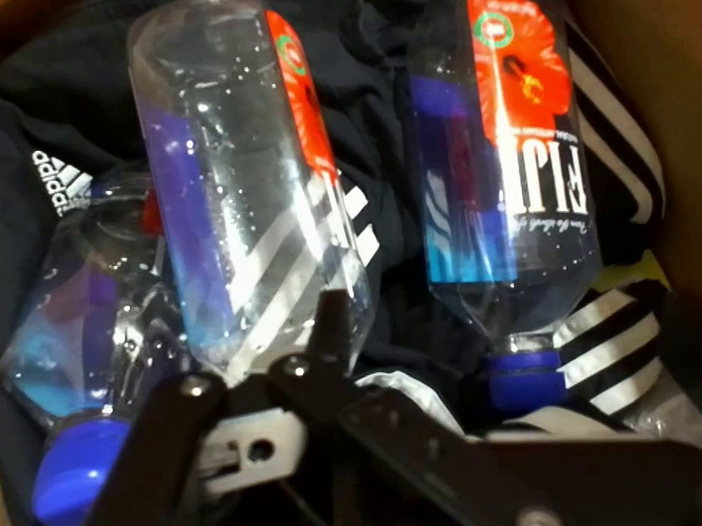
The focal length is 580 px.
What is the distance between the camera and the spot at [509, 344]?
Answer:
The spot at [509, 344] is at a depth of 23.3 centimetres.
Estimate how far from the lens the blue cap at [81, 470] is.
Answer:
The estimated depth of the blue cap at [81, 470] from the camera is 17.7 centimetres.
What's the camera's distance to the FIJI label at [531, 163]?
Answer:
Relative to the camera, the FIJI label at [531, 163] sits at a depth of 21.8 centimetres.
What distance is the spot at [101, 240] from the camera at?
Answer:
Looking through the camera, the spot at [101, 240] is about 24.8 centimetres away.
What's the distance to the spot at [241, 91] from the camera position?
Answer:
The camera sees the spot at [241, 91] at a depth of 20.5 centimetres.
